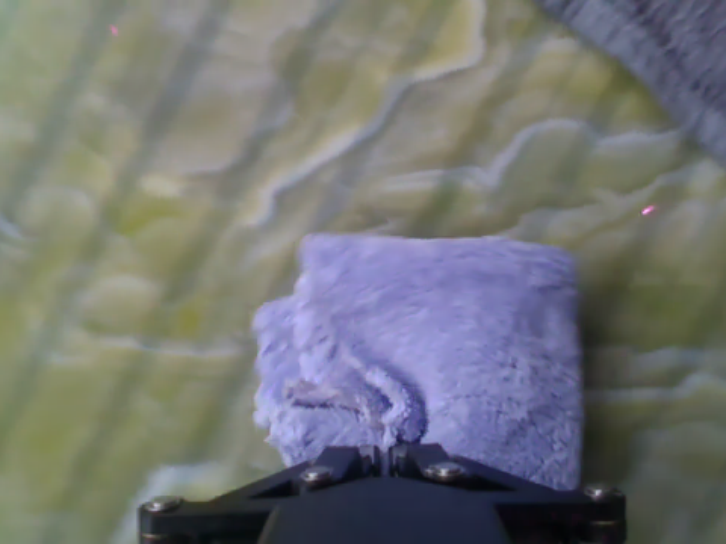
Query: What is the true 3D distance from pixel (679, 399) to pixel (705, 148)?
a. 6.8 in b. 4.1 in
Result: b. 4.1 in
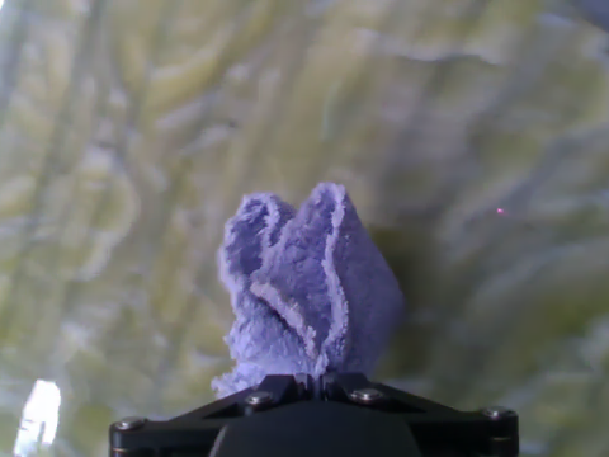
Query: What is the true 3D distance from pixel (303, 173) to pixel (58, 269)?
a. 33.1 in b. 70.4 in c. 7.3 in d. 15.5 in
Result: c. 7.3 in
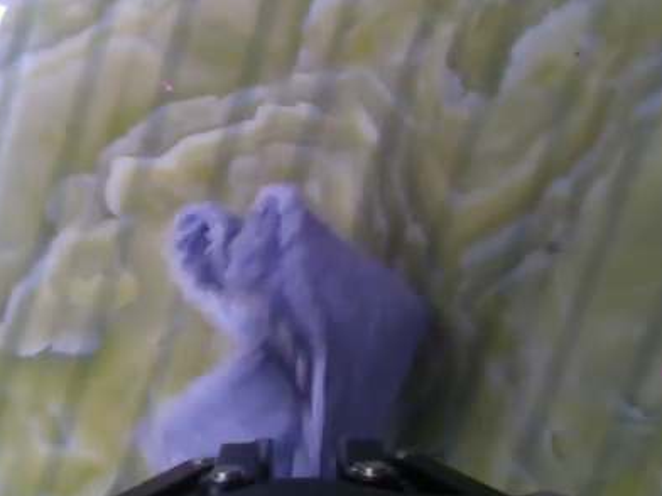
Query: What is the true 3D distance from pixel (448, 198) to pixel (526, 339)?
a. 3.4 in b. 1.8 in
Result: a. 3.4 in
